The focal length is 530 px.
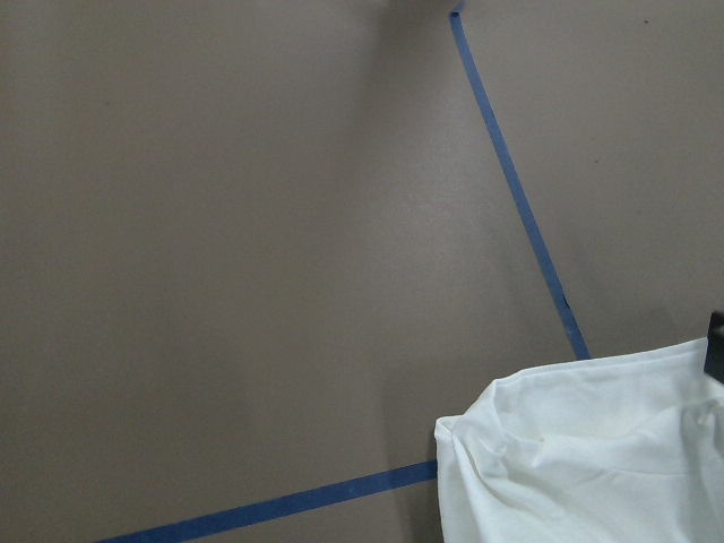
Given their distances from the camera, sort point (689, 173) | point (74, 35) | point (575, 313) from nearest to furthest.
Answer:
point (575, 313) → point (74, 35) → point (689, 173)

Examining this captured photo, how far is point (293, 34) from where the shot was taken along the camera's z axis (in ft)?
1.37

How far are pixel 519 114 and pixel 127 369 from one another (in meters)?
0.34

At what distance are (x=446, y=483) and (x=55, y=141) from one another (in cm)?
33.3

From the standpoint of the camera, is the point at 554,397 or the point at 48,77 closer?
the point at 554,397

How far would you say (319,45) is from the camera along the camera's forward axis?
416mm

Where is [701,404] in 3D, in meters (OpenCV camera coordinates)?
(0.220, 0.084, 0.339)

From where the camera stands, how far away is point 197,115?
0.38 metres

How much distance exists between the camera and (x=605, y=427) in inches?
12.80

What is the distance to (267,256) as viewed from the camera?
1.128 feet

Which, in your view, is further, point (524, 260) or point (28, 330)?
point (524, 260)

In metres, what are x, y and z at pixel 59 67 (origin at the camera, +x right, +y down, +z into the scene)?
(-0.218, -0.149, 0.377)

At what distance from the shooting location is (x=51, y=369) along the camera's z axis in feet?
0.98

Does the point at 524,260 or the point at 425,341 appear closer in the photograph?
the point at 425,341

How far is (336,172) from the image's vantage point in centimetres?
37.4

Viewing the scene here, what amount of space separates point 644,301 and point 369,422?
0.697ft

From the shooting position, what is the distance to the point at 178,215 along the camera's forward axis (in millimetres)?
346

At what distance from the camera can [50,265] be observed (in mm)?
323

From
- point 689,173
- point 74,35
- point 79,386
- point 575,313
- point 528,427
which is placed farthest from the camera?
point 689,173

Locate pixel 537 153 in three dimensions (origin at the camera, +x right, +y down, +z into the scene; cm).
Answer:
(13.5, -9.3, 40.4)

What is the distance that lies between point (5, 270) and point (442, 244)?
27.7cm

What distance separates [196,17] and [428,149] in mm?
209
